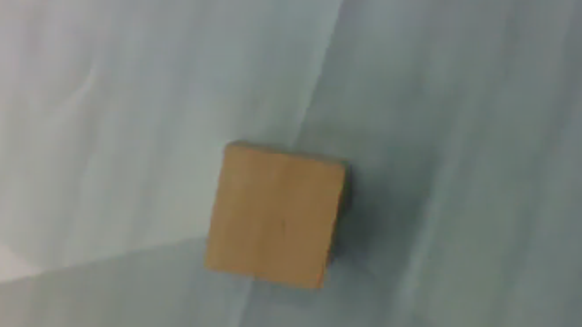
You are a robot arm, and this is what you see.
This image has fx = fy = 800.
how far away is pixel [508, 190] from the camera in this shot
No need to be exact. The distance between the lens and pixel [508, 190] is 12 inches.
Check whether the distance from the camera to pixel [32, 273] is below 20 inches. (Y/N) Y
Depth reading at pixel [469, 287]? No need to be exact. Pixel [469, 287] lies at roughly 13 inches from the camera.
How far does pixel [78, 281] lie from the point of view of this shot? No need to be exact. The camera sees pixel [78, 281] at a depth of 13 inches.
In three-dimensional space, how far apart are pixel [32, 273] and pixel [264, 78]? No need to be exact. Measured point to point, pixel [32, 273] and pixel [264, 78] are 5 inches apart.
Give the depth of pixel [298, 91] relative to the camera. No need to be exact. The picture puts pixel [298, 91] at a depth of 12 inches.
Please estimate how far pixel [508, 190] lies from pixel [298, 91]. No need to be exact. The distance of pixel [508, 190] from pixel [298, 91] is about 4 inches.
